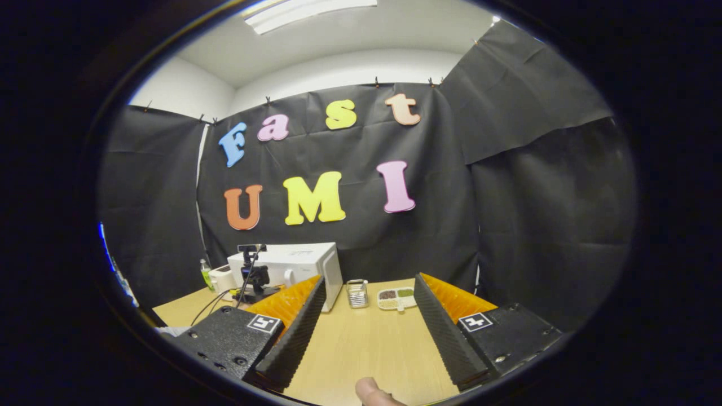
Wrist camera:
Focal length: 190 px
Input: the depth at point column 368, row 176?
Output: approx. 38.5 in
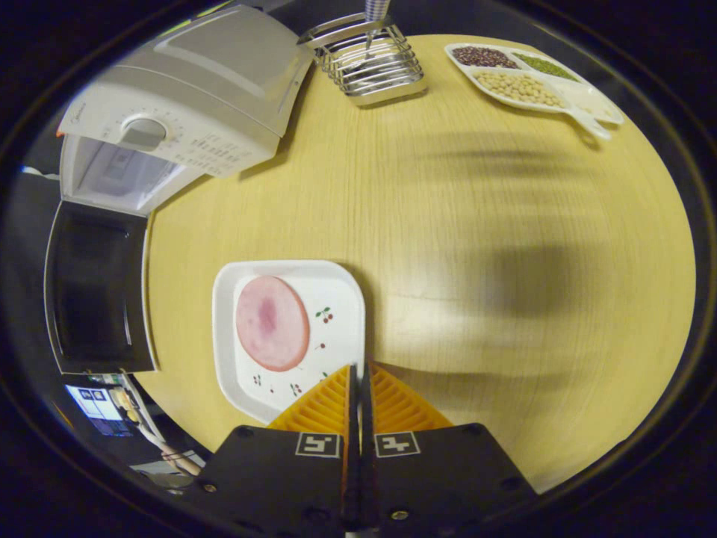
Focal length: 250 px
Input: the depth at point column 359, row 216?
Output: approx. 6.6 in
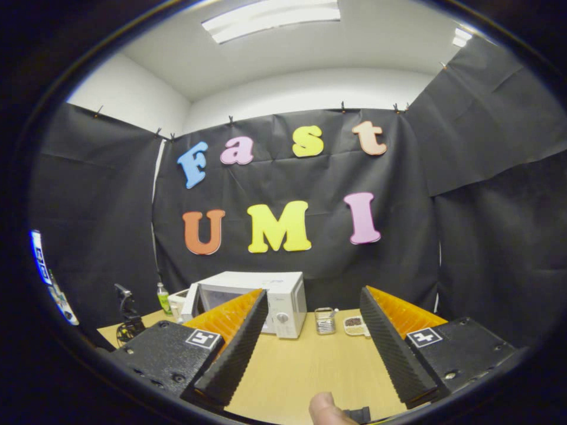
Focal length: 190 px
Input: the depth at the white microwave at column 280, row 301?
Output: approx. 23.2 in
